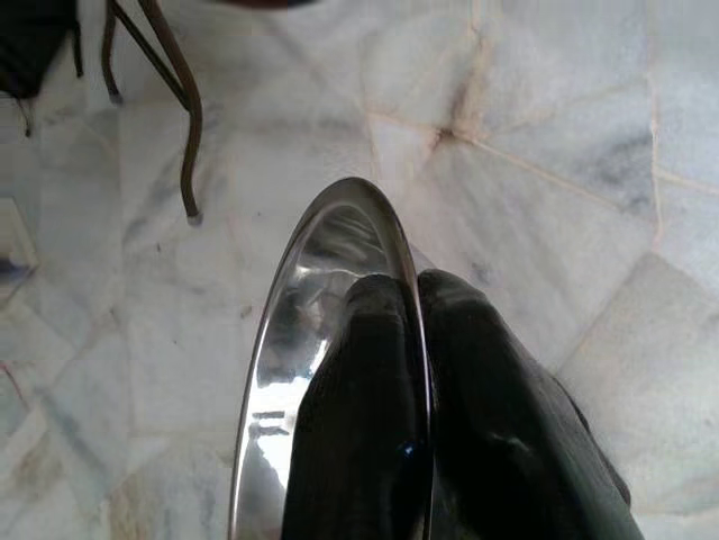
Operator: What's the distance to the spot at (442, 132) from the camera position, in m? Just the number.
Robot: 0.741
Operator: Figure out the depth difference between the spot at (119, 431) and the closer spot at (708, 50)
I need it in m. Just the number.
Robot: 0.398
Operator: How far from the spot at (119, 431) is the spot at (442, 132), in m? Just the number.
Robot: 0.931
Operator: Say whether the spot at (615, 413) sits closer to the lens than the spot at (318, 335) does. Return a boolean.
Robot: False
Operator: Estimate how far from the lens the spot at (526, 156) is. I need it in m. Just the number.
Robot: 0.676
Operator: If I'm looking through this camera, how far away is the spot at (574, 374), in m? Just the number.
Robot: 0.612
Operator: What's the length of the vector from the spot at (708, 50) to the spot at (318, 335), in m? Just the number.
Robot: 0.699
